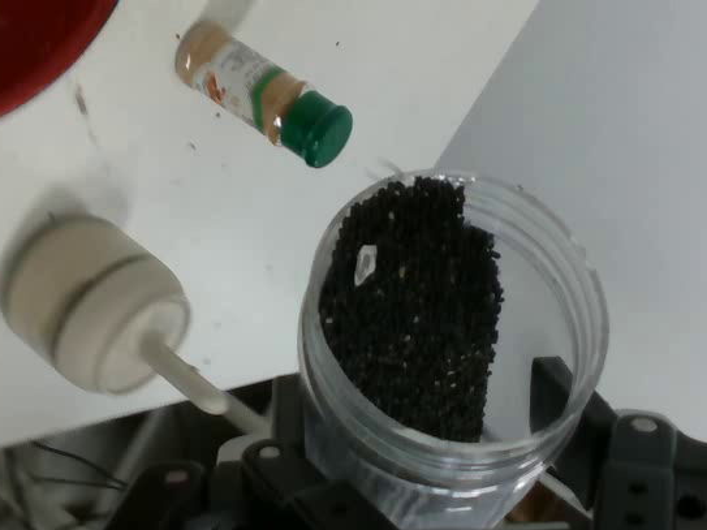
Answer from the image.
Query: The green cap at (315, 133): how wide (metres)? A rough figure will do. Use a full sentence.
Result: Width-wise, the green cap at (315, 133) comes in at 0.04 metres.
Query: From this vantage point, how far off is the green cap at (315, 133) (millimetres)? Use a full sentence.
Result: The z-distance from the camera to the green cap at (315, 133) is 406 millimetres.
